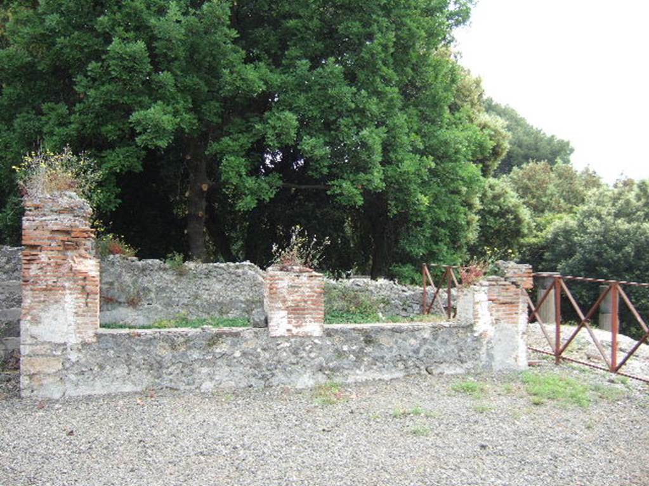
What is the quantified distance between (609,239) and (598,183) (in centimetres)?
1487

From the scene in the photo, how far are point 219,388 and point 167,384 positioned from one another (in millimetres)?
635

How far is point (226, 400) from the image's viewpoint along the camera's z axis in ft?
23.6

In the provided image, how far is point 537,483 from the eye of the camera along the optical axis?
191 inches

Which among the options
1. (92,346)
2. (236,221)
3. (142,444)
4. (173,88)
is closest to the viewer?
(142,444)

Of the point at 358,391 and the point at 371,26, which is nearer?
the point at 358,391

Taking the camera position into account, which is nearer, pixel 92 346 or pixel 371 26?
pixel 92 346

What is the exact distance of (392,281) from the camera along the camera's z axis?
1670 cm

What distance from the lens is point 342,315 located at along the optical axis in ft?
43.0

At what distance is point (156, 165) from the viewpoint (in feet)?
59.3

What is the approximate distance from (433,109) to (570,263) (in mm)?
8058

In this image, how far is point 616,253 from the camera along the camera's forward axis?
1976 centimetres

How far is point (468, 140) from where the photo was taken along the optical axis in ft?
54.2

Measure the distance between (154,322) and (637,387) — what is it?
9016 mm

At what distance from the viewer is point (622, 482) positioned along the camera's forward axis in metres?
4.90

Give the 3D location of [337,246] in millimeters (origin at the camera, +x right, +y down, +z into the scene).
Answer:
(425, 121, 19156)

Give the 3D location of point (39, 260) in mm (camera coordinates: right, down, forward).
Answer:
(-3435, 206, 7224)

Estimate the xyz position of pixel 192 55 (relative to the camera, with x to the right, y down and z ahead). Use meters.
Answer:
(-3.01, -4.29, 13.70)

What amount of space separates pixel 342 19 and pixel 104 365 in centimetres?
1078

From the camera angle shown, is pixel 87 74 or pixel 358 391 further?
pixel 87 74

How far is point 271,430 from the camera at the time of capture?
20.1 ft

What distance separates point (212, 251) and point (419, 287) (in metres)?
8.07

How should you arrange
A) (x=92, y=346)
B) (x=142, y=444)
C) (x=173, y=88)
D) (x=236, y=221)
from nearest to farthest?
1. (x=142, y=444)
2. (x=92, y=346)
3. (x=173, y=88)
4. (x=236, y=221)
